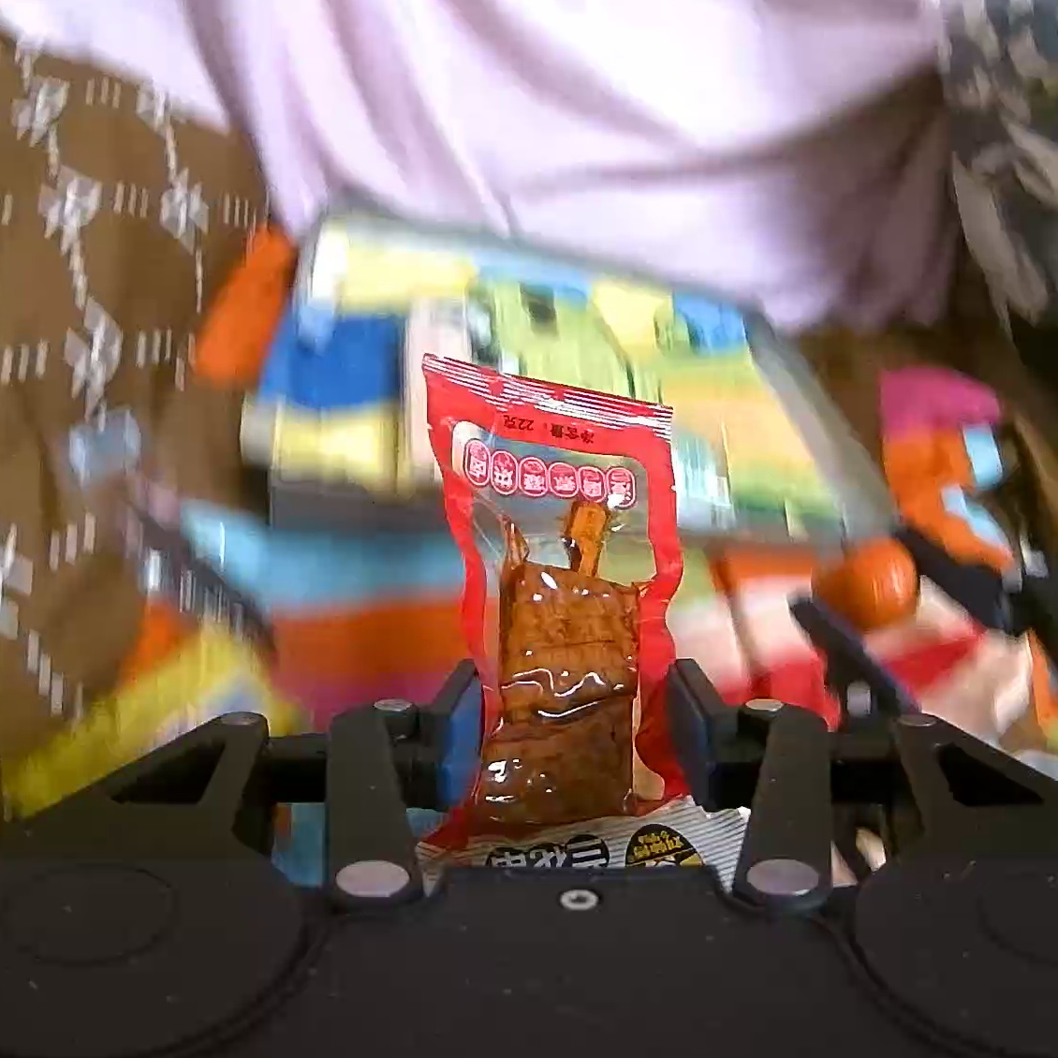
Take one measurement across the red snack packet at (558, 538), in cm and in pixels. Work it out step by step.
Physical span ≈ 9.9 cm
Opposite edges: (546, 383), (580, 820)
Span in pixels = √((580 - 546)² + (820 - 383)²) = 438 px
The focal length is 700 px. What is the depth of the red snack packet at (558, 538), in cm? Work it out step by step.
Distance = focal length × physical span / span in pixels = 700 × 9.9 / 438 = 15.8 cm
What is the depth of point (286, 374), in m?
0.293
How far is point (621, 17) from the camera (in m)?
0.401
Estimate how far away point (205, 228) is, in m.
0.295
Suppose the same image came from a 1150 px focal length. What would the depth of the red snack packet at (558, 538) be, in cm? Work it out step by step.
Distance = focal length × physical span / span in pixels = 1150 × 9.9 / 438 = 26.0 cm
